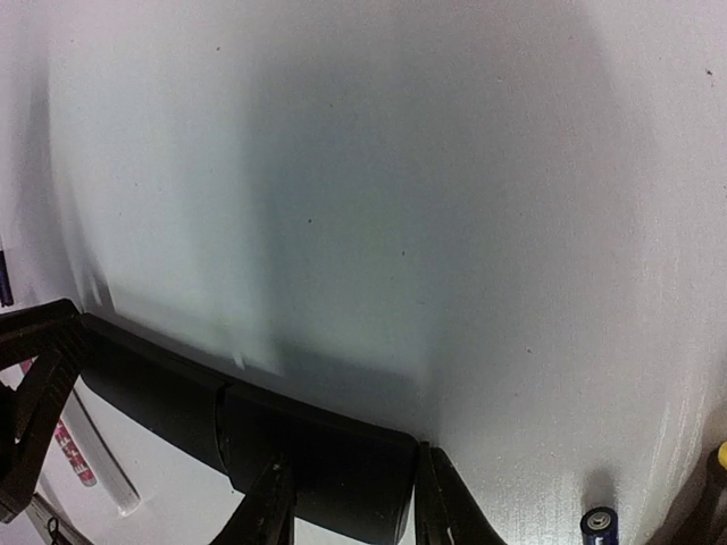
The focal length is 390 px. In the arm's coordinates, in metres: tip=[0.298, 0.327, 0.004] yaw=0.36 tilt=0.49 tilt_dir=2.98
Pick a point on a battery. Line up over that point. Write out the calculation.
Battery: at (599, 523)
Going straight down, the gripper lands at: (352, 472)
Offset right in the picture ≈ 0.066 m
Offset up in the picture ≈ -0.008 m
Picture right, in the arm's axes = (cos(yaw), sin(yaw)) = (cos(0.36), sin(0.36)) = (0.936, 0.352)
Picture up, in the arm's axes = (-sin(yaw), cos(yaw)) = (-0.352, 0.936)
Move = offset right × picture right + offset up × picture up = 0.066 × (0.936, 0.352) + (-0.008) × (-0.352, 0.936) = (0.065, 0.016) m
Goal = tip + move = (0.298, 0.327) + (0.065, 0.016) = (0.363, 0.343) m
Distance to move = √(0.065² + 0.016²) = 0.067 m
Lined up already (within 0.02 m)? 0.067 ≥ 0.02, so no
